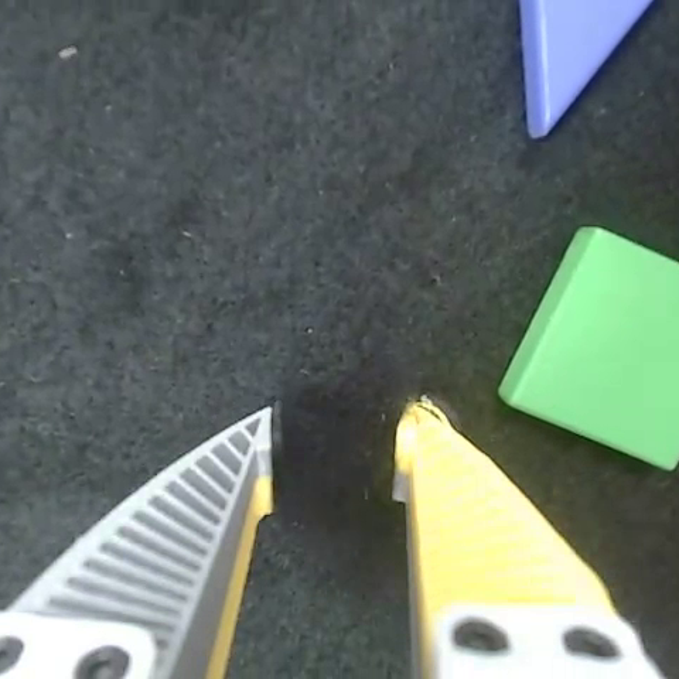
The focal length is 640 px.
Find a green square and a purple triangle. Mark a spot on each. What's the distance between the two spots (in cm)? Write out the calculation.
Green square: pixel (631, 347), depth ≈ 12.8 cm
Purple triangle: pixel (575, 48), depth ≈ 11.9 cm
Difference across the image ≈ 5.7 cm
Depth difference = 12.8 - 11.9 = 0.9 cm
Straight-line distance = sqrt(difference across the image^2 + depth difference^2) = sqrt(5.7^2 + 0.9^2) = 5.8 cm
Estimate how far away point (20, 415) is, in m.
0.14
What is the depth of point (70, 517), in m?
0.15
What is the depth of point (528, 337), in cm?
13.4
